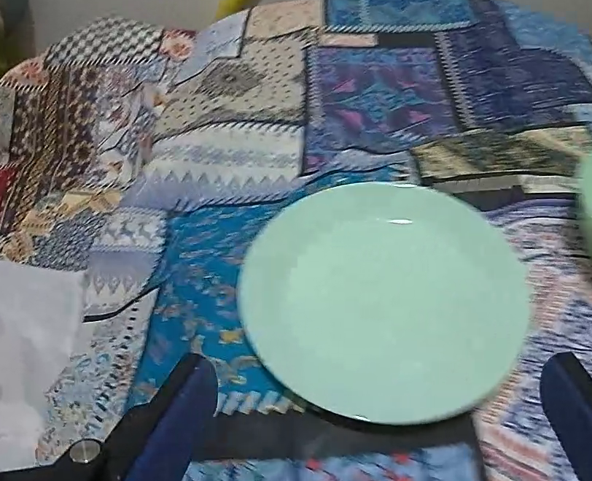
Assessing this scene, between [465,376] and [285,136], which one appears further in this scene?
[285,136]

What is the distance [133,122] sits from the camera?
0.708m

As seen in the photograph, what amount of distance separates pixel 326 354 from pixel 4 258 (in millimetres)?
448

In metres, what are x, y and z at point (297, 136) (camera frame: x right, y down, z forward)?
(-0.001, -0.119, 0.504)

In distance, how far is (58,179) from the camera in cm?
66.8

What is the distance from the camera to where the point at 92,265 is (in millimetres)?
436

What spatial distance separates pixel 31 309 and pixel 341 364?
0.379 metres

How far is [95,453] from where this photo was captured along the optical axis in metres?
0.074

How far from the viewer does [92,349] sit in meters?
0.371

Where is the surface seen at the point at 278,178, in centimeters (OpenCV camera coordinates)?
(-2.0, -6.7, 48.5)

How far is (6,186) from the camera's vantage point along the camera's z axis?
65.0 centimetres

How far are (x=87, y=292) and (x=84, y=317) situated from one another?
0.029 m

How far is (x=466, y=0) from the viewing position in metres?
0.658

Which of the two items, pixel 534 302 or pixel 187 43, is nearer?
pixel 534 302

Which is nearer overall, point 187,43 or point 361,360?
point 361,360

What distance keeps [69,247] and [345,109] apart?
1.295 feet

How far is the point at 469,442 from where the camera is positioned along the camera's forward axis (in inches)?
8.31

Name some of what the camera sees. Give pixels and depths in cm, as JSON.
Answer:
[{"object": "patchwork cloth", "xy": [380, 79], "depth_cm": 59.7}, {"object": "green plate", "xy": [383, 302], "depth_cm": 27.9}]
